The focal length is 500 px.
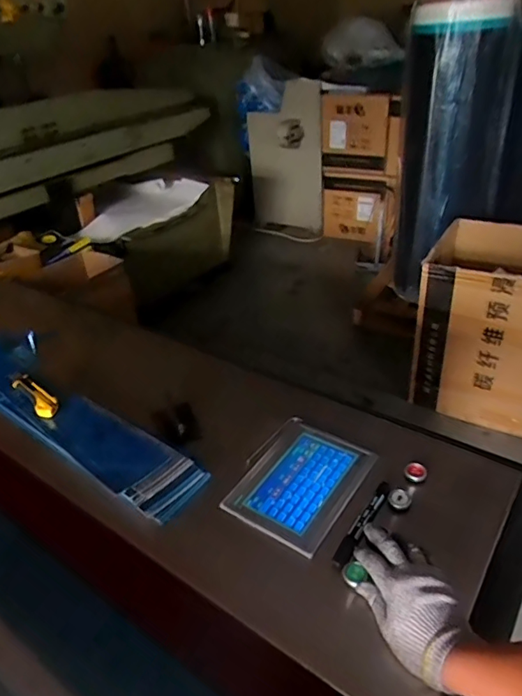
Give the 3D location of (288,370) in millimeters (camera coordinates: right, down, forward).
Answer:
(110, 90, 1976)

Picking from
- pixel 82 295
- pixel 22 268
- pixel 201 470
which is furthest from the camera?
pixel 22 268

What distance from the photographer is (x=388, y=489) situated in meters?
0.671

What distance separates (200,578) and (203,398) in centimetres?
38.7

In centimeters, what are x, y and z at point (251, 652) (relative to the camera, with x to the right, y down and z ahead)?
(-1.0, 32.0, 52.2)

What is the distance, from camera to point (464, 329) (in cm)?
169.5

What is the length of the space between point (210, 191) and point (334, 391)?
1.461 metres

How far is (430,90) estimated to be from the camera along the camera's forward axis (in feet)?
6.925

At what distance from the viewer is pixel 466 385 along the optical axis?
180.2 cm

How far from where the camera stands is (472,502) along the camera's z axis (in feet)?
2.377

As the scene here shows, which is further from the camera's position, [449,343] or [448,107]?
[448,107]

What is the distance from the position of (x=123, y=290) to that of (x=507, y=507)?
59.89 inches

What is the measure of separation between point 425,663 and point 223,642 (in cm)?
20.5

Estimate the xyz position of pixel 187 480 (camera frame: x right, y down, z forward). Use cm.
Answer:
(-10.2, 18.5, 69.7)

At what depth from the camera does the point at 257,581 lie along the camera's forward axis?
1.883 ft

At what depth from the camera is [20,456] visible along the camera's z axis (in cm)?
78.6

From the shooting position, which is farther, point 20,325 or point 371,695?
point 20,325

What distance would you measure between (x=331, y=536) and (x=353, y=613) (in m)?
0.092

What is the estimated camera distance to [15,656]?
0.460 m

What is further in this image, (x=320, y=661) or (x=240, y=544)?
(x=240, y=544)

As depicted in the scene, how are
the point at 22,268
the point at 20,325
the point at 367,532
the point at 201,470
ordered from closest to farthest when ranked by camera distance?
the point at 367,532 < the point at 201,470 < the point at 20,325 < the point at 22,268

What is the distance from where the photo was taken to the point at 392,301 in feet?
7.936

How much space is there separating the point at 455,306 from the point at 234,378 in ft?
3.364
